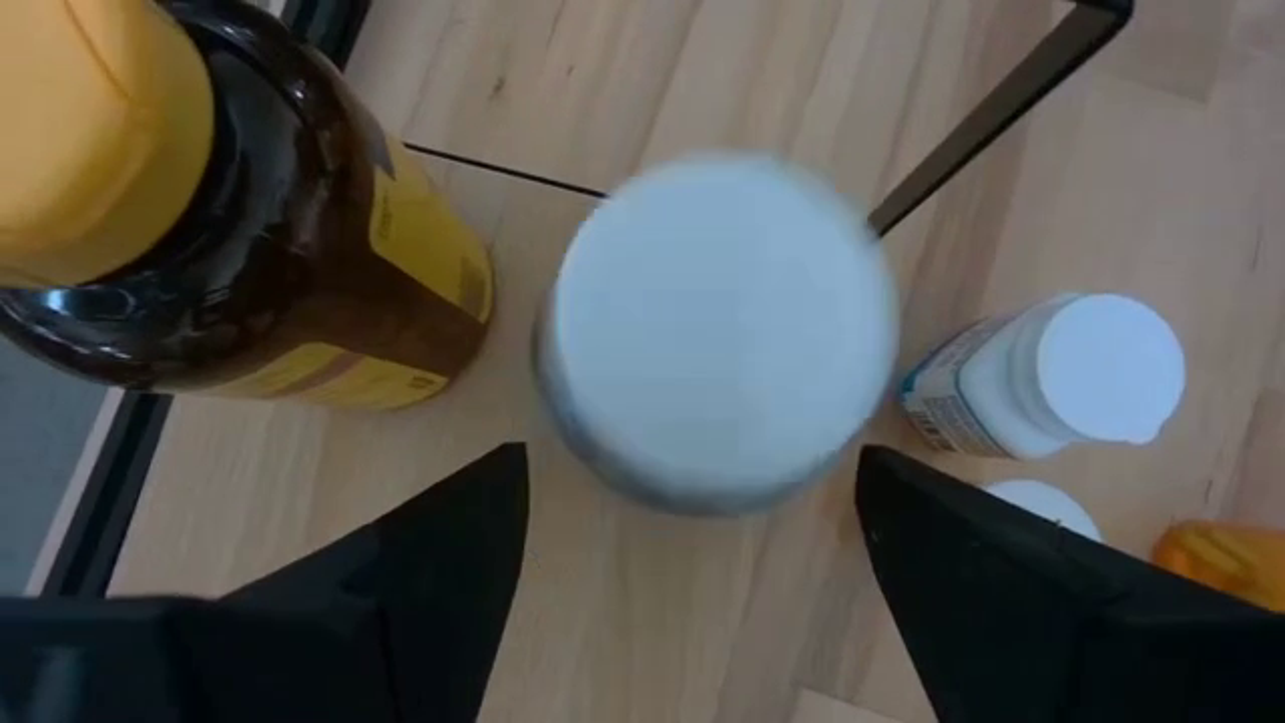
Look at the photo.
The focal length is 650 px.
Q: A crop window is centered on the yellow cap seen at (97,137). To re-center it on the white-capped bottle seen at (723,330), which way should it slide, left or right?
A: right
Q: If I poke the right side of the white-capped bottle seen at (723,330), as seen in the image, does it move closer to the yellow cap seen at (97,137)?
A: yes
Q: Would it be correct to say the white bottle seen at (1043,382) sits farther from the lens than the white-capped bottle seen at (723,330)?
A: yes
Q: If something struck the white bottle seen at (1043,382) on its right as seen in the photo, would the white bottle seen at (1043,382) move toward the middle or the edge of the frame?
A: the middle
Q: Does the white bottle seen at (1043,382) fall short of being as close to the camera as the yellow cap seen at (97,137)?
A: yes
